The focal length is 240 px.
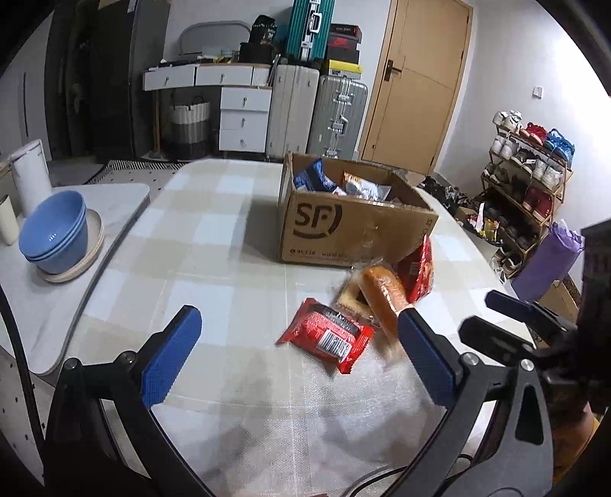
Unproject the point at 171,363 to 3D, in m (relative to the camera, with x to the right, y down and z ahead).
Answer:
(-0.052, 0.049, 0.074)

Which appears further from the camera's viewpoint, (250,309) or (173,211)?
(173,211)

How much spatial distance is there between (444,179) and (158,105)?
3.391 metres

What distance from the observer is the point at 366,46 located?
5.208ft

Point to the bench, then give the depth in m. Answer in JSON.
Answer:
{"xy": [199, 268], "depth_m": 0.301}

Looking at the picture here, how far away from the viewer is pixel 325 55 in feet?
4.745

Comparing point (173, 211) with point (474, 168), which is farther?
point (474, 168)

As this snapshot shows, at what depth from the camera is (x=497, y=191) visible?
1.614 m

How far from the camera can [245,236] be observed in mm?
369

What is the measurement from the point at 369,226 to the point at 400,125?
2.587 meters

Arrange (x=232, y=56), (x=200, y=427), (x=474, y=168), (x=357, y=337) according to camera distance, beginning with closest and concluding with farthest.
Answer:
1. (x=200, y=427)
2. (x=357, y=337)
3. (x=232, y=56)
4. (x=474, y=168)

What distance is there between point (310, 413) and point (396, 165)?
9.648ft

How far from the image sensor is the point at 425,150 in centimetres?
250.8

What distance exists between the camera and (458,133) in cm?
225.0

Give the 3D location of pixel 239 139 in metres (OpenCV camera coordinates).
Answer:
(-0.527, -0.873, 1.827)

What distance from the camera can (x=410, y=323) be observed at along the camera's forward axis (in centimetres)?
9.6

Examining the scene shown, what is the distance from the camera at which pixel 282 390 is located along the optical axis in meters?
0.196

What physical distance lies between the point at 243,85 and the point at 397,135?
1.789 meters
